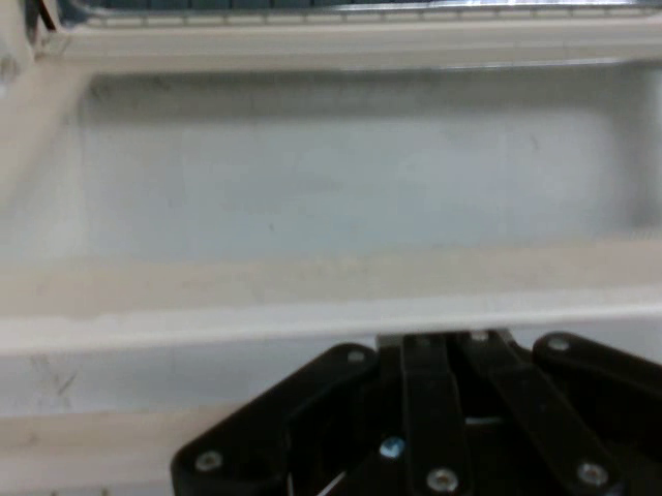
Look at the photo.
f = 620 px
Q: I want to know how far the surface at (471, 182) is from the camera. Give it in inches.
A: 16.7 inches
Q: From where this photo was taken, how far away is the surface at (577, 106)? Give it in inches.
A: 16.8 inches
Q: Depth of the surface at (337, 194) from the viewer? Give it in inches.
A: 16.5 inches
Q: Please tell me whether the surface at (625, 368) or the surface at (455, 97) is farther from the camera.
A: the surface at (455, 97)
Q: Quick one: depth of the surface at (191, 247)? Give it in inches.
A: 16.3 inches
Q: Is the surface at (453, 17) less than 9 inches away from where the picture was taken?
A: no
